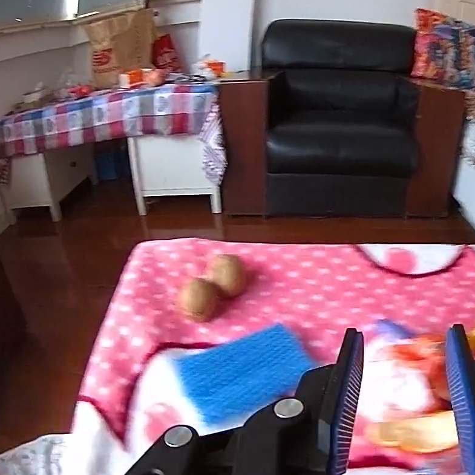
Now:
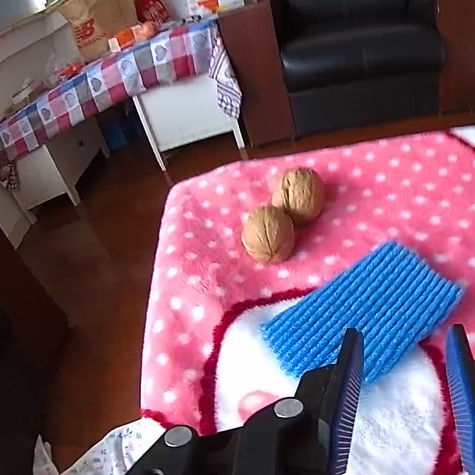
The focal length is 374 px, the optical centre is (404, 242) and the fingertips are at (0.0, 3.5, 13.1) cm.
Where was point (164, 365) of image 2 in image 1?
[105, 369]
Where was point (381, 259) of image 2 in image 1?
[271, 335]
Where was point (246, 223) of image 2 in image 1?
[184, 287]
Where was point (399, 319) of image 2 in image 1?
[269, 377]
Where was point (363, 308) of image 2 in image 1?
[250, 365]
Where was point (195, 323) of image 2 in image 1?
[132, 347]
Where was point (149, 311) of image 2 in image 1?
[101, 333]
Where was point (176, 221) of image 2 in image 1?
[136, 272]
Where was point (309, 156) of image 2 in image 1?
[244, 246]
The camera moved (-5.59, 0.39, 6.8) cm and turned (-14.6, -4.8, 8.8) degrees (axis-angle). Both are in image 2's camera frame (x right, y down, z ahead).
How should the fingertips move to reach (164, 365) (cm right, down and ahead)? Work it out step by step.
Same point in image 1: (105, 369)
Lens distortion: too large to triangulate
Depth ≈ 15.5 cm
Right of the camera ≈ -12.3 cm
Down from the camera ≈ 6.3 cm
Offset = (right, down, depth) - fingertips = (-12.3, 6.3, 15.5) - (0.0, 3.5, 13.1) = (-12.3, 2.8, 2.4) cm
Between the fingers? no
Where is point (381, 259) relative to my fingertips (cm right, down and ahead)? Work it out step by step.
Same point in image 1: (271, 335)
Lens distortion: too large to triangulate
Depth ≈ 19.7 cm
Right of the camera = (x - centre x) · depth / focal length = (381 - 404) · 19.7 / 374 = -1.2 cm
Down from the camera = (y - centre y) · depth / focal length = (259 - 242) · 19.7 / 374 = 0.9 cm
Offset = (right, down, depth) - fingertips = (-1.2, 0.9, 19.7) - (0.0, 3.5, 13.1) = (-1.2, -2.6, 6.6) cm
Between the fingers? no
